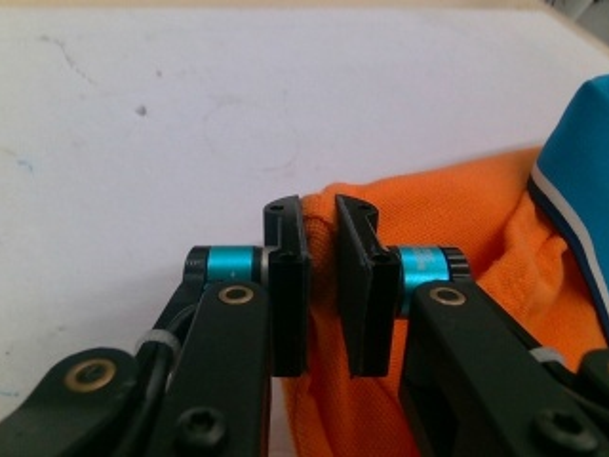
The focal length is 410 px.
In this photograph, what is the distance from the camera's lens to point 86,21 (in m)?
0.221

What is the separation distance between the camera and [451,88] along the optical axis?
0.310 m

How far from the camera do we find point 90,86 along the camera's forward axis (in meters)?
0.193

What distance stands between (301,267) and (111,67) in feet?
0.595

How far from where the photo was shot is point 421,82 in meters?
0.300

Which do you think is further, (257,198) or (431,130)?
(431,130)

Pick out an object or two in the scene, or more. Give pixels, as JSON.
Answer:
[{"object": "orange polo shirt", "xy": [455, 219]}]

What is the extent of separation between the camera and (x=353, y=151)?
0.228 m

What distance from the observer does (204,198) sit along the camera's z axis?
0.576 ft

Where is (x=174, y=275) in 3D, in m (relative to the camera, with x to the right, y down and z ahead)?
(-0.048, 0.017, 0.150)

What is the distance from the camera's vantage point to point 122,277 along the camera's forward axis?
0.143 meters

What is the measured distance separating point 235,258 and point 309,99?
17.6cm

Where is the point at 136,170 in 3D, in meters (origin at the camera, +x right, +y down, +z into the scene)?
(-0.072, -0.025, 0.173)

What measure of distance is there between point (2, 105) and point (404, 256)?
7.14 inches

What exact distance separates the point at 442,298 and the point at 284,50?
9.24 inches

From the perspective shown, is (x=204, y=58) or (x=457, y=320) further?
(x=204, y=58)

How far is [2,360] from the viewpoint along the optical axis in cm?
11.6

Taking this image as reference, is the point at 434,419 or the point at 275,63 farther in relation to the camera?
the point at 275,63
